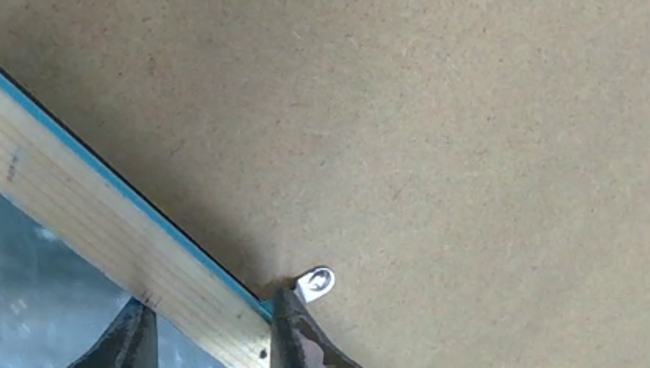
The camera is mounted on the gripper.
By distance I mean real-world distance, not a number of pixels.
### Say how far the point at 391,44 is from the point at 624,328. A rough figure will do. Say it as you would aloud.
Fourteen centimetres

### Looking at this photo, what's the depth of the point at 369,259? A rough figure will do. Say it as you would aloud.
Seventeen centimetres

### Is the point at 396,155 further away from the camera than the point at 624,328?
No

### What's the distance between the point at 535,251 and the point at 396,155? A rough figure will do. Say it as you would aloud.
Six centimetres

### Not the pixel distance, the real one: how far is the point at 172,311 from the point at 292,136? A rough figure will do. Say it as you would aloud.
Five centimetres

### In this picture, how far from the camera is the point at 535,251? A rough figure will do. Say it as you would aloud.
Twenty centimetres

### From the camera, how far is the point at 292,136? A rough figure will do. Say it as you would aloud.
Fifteen centimetres

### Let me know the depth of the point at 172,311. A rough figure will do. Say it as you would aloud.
Fifteen centimetres

